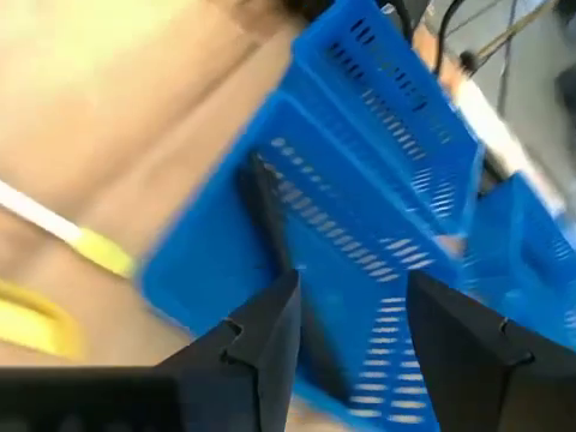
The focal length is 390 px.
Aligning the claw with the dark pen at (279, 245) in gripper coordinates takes 3.3 centimetres to the left and 2.9 centimetres down.
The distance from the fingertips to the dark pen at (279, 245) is 10.2 centimetres.
